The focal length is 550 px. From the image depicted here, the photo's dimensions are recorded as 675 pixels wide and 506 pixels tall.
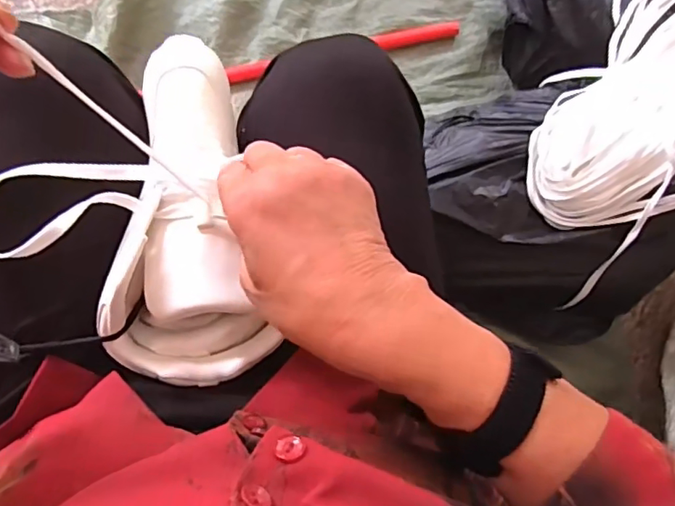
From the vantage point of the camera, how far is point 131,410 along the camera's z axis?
0.29 meters

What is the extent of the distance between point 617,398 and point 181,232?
0.77 m

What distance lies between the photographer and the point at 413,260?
38.5 cm

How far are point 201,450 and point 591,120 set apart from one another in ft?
2.12

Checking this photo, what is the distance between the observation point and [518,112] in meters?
0.76

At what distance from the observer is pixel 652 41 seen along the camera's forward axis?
78.3 cm

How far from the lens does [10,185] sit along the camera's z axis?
328 mm

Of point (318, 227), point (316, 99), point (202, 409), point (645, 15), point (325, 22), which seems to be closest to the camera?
point (318, 227)

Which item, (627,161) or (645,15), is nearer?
(627,161)

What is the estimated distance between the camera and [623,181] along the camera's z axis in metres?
0.68

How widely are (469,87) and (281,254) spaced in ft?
2.50

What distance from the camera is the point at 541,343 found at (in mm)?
829

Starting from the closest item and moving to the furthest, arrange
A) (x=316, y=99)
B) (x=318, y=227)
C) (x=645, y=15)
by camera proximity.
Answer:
(x=318, y=227) < (x=316, y=99) < (x=645, y=15)

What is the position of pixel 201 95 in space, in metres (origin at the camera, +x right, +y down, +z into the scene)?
(-0.090, -0.102, 0.369)

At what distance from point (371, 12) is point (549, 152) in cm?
39.8

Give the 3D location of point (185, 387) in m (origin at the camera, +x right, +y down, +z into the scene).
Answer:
(-0.094, 0.083, 0.329)

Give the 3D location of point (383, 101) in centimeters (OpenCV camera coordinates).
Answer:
(3.0, -9.9, 37.9)

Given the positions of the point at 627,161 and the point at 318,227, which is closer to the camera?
the point at 318,227

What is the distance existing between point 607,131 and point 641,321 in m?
0.38

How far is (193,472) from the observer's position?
0.21 meters

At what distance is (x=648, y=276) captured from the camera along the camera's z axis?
2.538ft

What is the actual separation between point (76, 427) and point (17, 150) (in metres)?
0.16

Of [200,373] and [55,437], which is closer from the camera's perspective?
[55,437]
